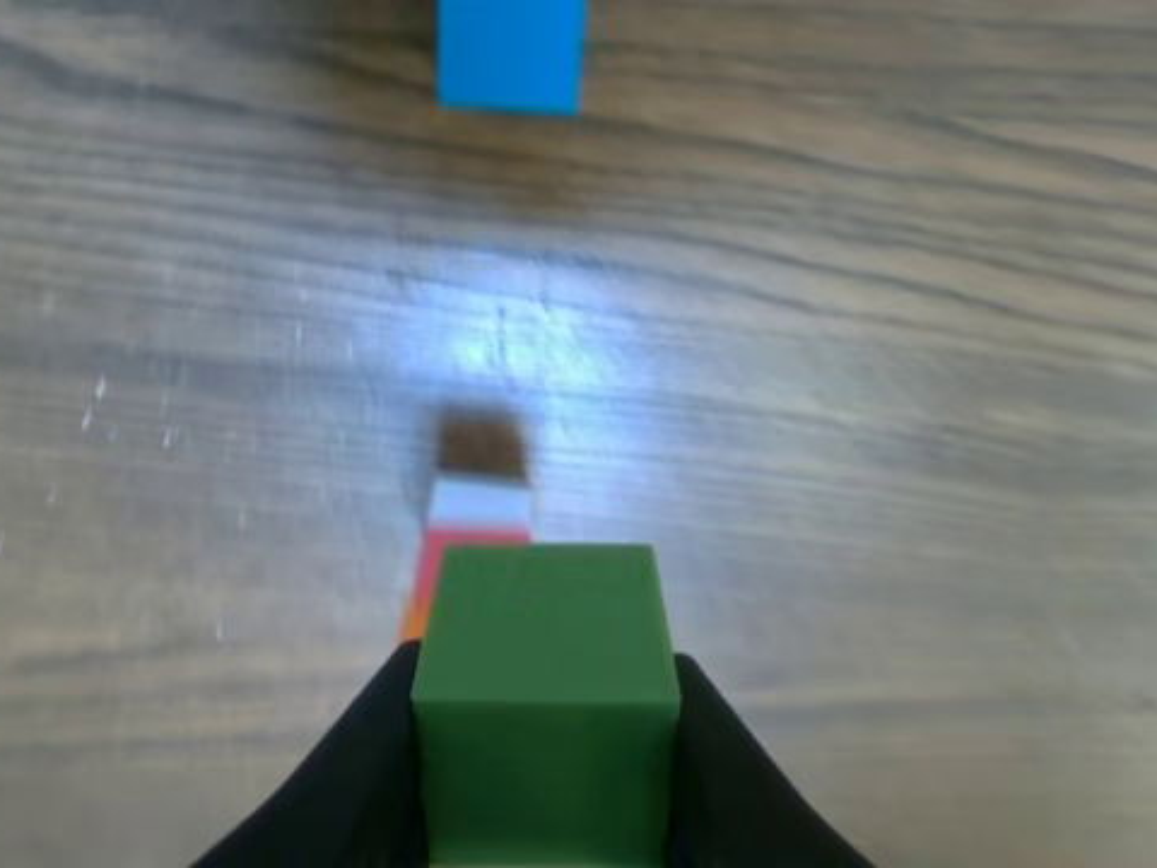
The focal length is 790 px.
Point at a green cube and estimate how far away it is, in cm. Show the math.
Pixel: (548, 683)
Endpoints: (415, 705), (678, 705)
Size in pixels = 678 - 415 = 263 px
True size: about 2.5 cm
Distance from the camera = focal length * true size / size in pixels = 790 * 2.5 / 263 = 7.5 cm
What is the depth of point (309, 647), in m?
0.24
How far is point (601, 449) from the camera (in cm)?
21.3
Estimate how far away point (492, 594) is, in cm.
8.7
